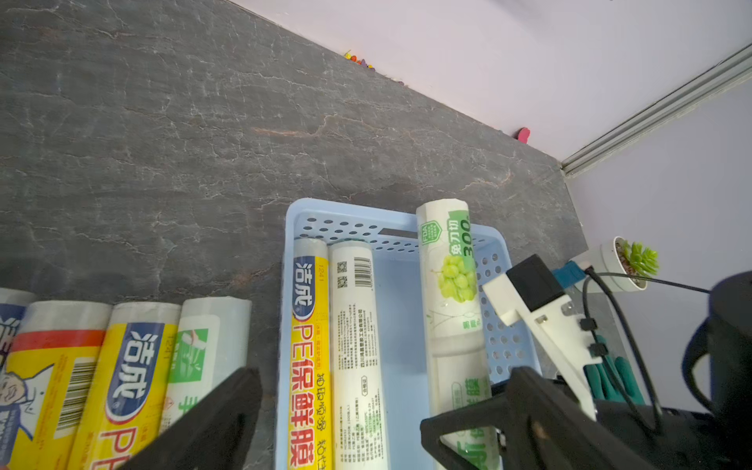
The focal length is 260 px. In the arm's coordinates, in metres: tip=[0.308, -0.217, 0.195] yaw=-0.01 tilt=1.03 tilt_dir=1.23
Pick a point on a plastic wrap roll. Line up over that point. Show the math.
Plastic wrap roll: at (361, 446)
Spot straight below the gripper: (292, 379)
Error right in the picture: about 0.057 m
Error up in the picture: about -0.043 m
Picture right, in the arm's axes = (cos(yaw), sin(yaw)) = (cos(-0.01), sin(-0.01)) = (1.000, -0.010)
Picture up, in the arm's axes = (-sin(yaw), cos(yaw)) = (0.010, 1.000)
Move = error right * picture right + error up * picture up = 0.057 * (1.000, -0.010) + (-0.043) * (0.010, 1.000) = (0.057, -0.044) m
New position = tip + move = (0.308, -0.217) + (0.057, -0.044) = (0.365, -0.261) m
Distance to move = sqrt(0.057^2 + (-0.044)^2) = 0.072 m
Lined up before moving (within 0.02 m)? 0.072 >= 0.02, so no
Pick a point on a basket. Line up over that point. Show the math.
Basket: at (327, 221)
Spot straight below the gripper: (292, 379)
Error right in the picture: about 0.006 m
Error up in the picture: about 0.117 m
Picture right, in the arm's axes = (cos(yaw), sin(yaw)) = (cos(-0.01), sin(-0.01)) = (1.000, -0.010)
Picture up, in the arm's axes = (-sin(yaw), cos(yaw)) = (0.010, 1.000)
Move = error right * picture right + error up * picture up = 0.006 * (1.000, -0.010) + 0.117 * (0.010, 1.000) = (0.007, 0.117) m
New position = tip + move = (0.308, -0.217) + (0.007, 0.117) = (0.315, -0.100) m
Distance to move = sqrt(0.007^2 + 0.117^2) = 0.117 m
Lined up before moving (within 0.02 m)? 0.117 >= 0.02, so no
